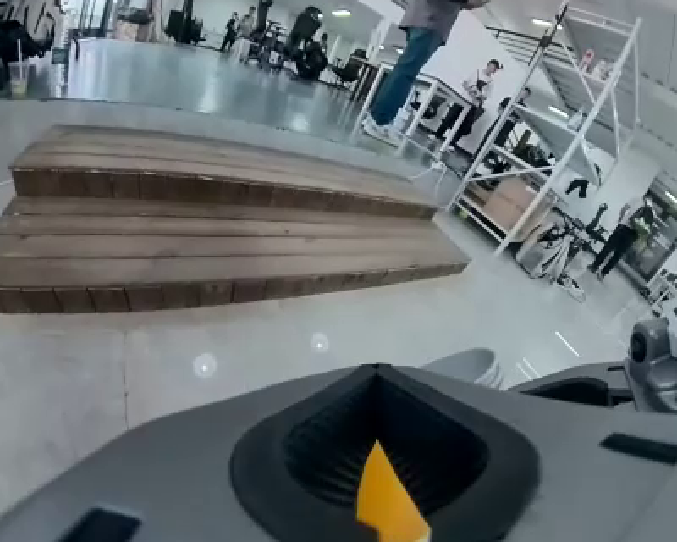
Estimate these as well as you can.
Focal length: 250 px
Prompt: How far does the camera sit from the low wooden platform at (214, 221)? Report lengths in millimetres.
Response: 728

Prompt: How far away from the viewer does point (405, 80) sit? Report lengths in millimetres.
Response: 1374

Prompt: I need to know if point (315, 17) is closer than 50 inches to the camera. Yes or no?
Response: No.

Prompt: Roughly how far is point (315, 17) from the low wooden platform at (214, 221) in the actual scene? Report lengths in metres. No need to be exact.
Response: 3.78

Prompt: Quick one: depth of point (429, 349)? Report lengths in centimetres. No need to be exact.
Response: 80

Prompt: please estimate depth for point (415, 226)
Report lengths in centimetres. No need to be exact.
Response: 124

